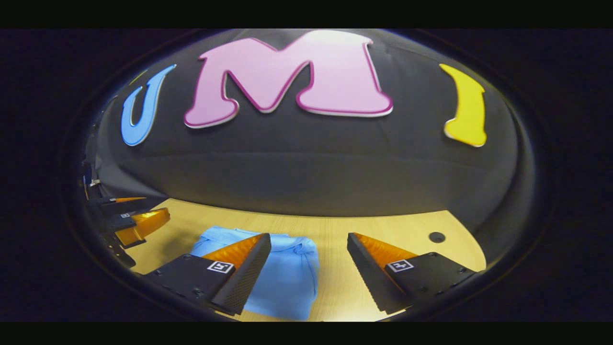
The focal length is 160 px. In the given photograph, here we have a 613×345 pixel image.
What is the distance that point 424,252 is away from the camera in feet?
0.87

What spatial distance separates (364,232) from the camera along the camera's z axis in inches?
15.50

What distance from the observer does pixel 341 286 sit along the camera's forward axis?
0.741ft

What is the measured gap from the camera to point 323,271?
270mm
